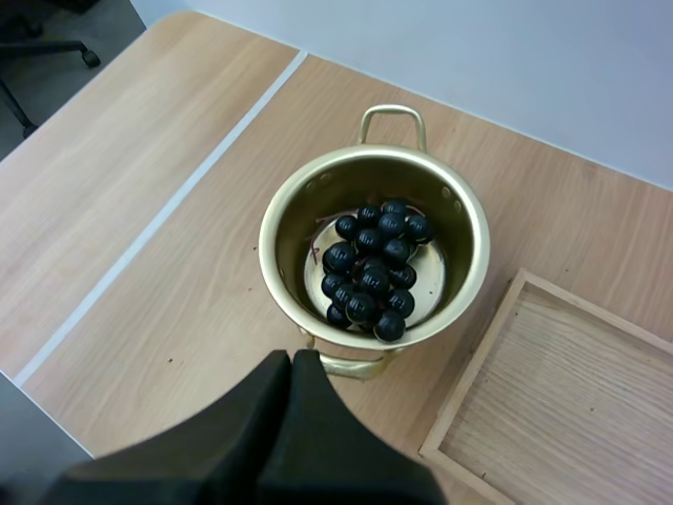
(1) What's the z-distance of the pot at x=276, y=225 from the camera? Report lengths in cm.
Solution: Roughly 30.8 centimeters from the viewpoint.
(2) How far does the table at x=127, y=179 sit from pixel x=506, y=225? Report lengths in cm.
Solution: Around 38.4 centimeters, point to point.
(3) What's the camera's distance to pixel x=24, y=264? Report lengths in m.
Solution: Roughly 0.399 meters from the viewpoint.
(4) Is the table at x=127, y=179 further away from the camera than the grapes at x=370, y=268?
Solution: yes
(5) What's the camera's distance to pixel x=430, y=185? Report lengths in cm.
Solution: The camera is 32.8 centimeters from pixel x=430, y=185.
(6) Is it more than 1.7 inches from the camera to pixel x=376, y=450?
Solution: yes
